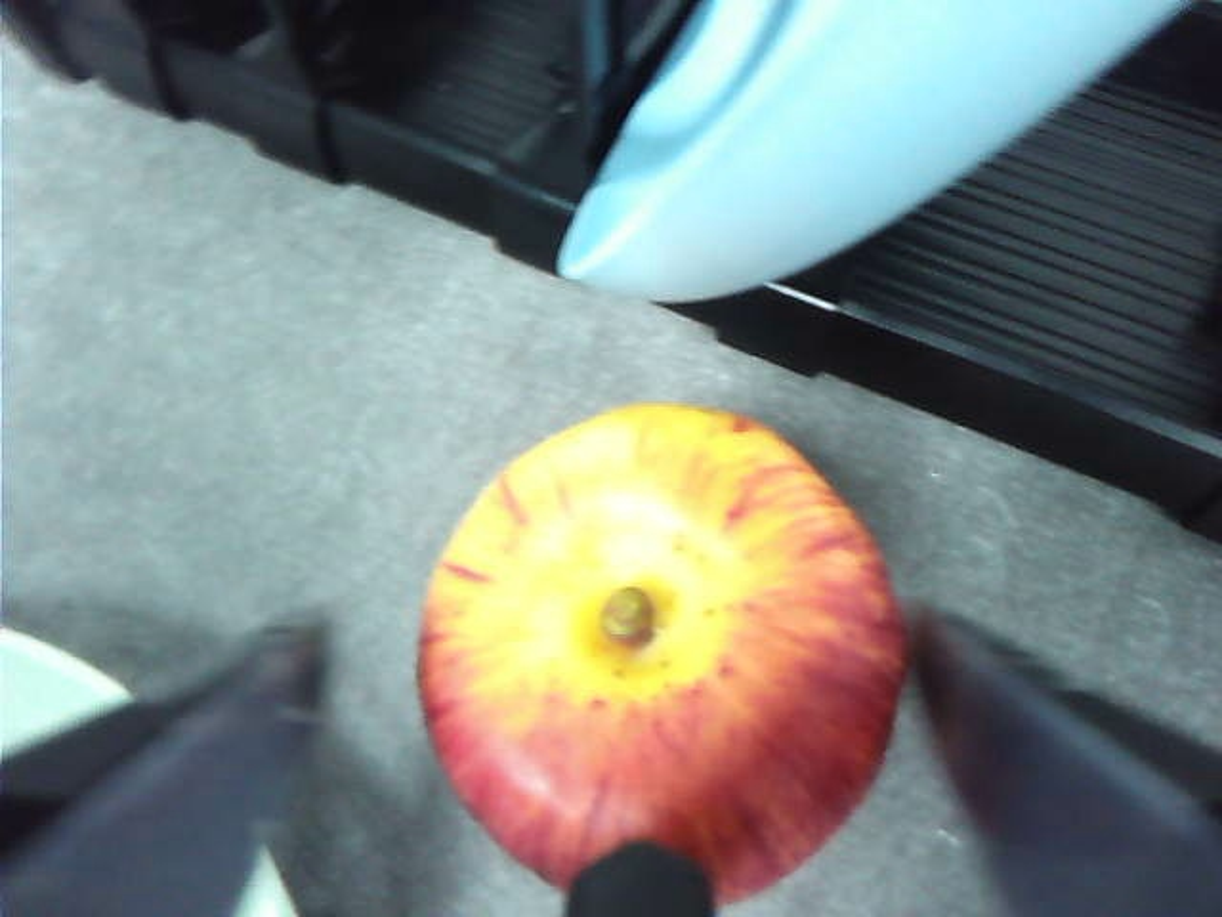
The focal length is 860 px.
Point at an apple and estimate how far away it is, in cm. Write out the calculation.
Location: (659, 642)
Edges: (421, 626), (901, 673)
Size in pixels = √((901 - 421)² + (673 - 626)²) = 482 px
Physical size ≈ 6.2 cm
Distance = focal length × physical size / size in pixels = 860 × 6.2 / 482 = 11.1 cm
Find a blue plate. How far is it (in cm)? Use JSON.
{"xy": [841, 136], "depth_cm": 7.5}
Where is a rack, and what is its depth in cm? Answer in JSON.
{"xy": [1032, 306], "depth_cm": 18.2}
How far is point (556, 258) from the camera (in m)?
0.192
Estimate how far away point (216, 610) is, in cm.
17.6
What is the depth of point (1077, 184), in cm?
19.3
